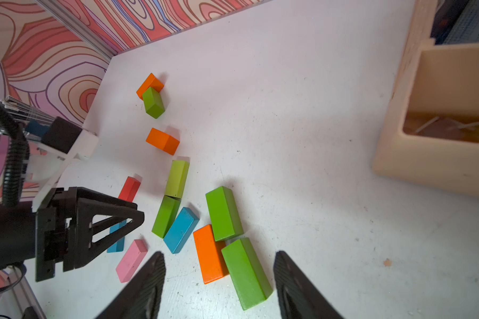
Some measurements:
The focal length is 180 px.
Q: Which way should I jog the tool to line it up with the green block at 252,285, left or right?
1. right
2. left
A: 1
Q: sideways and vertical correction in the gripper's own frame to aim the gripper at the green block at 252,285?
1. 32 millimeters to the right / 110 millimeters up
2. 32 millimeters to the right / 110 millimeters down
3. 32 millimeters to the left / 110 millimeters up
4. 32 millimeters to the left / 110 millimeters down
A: 2
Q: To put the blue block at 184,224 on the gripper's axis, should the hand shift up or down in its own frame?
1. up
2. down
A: 2
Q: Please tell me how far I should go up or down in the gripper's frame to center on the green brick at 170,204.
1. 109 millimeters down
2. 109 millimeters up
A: 1
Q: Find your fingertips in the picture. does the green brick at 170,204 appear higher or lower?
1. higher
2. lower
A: 1
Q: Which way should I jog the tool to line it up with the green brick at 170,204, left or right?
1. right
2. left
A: 2
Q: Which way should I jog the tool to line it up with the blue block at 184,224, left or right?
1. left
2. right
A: 1
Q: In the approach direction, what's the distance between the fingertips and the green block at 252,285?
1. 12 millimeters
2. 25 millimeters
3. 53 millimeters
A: 3
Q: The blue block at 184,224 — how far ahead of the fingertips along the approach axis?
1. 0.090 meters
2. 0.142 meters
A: 2
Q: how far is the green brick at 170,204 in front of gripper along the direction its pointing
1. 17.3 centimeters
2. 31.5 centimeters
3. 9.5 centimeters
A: 1
